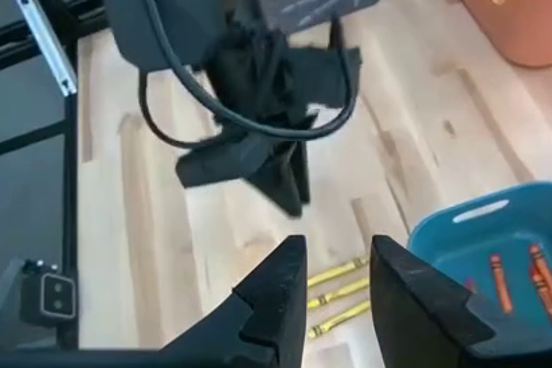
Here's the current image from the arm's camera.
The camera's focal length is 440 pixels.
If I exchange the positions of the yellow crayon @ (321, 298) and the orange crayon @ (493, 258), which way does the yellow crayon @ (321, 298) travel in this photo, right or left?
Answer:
right
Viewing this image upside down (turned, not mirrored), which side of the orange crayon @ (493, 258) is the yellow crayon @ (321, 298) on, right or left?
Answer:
right
